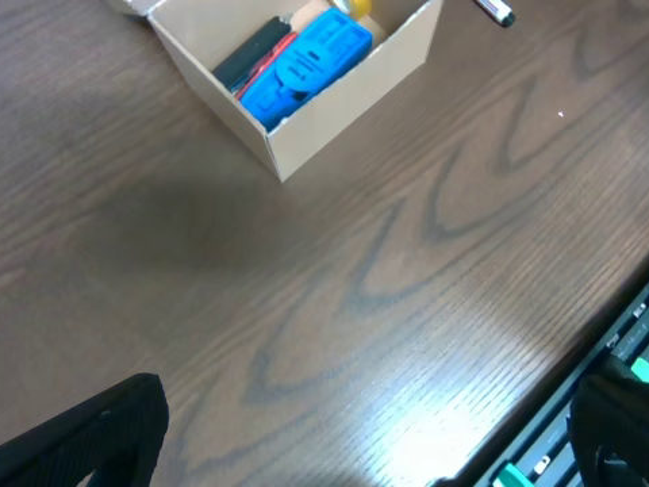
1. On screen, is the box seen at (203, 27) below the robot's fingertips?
no
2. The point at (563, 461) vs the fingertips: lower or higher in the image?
lower
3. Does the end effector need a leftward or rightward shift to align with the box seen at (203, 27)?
left
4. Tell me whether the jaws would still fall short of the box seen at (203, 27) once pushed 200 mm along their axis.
yes
